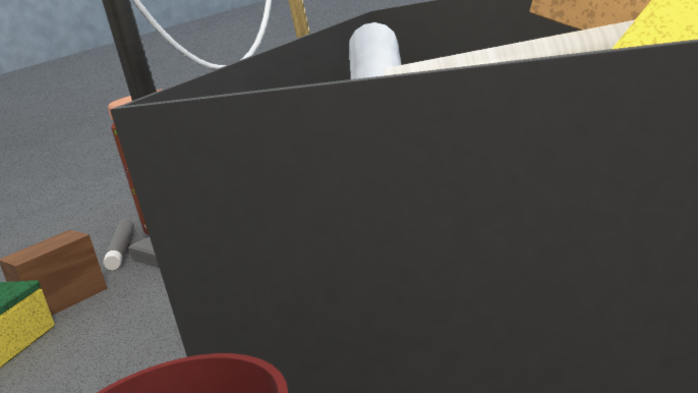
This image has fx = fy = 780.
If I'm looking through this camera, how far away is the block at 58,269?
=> 60.1 centimetres.
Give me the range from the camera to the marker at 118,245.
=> 68.9 centimetres.
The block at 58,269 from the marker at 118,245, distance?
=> 9.1 centimetres.
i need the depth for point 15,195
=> 104.3 centimetres.
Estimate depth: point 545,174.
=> 27.1 centimetres.
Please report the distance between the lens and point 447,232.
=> 30.0 centimetres.
